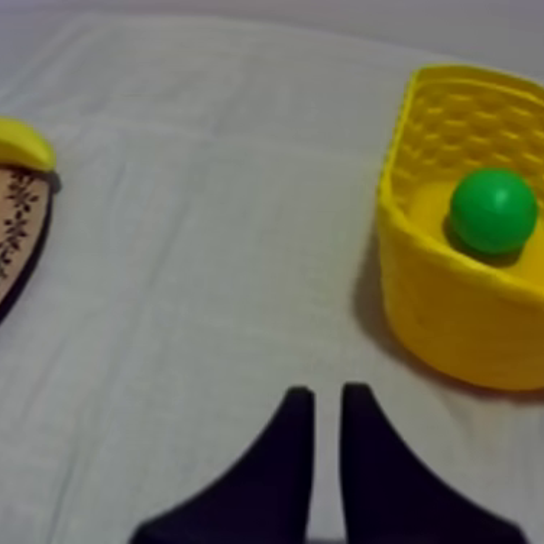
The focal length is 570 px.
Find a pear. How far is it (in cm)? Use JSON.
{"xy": [494, 211], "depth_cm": 36.9}
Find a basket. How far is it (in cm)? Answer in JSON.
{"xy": [530, 340], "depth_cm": 27.3}
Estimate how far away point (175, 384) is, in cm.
28.8
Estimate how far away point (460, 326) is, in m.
0.28
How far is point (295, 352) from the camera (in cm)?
31.8
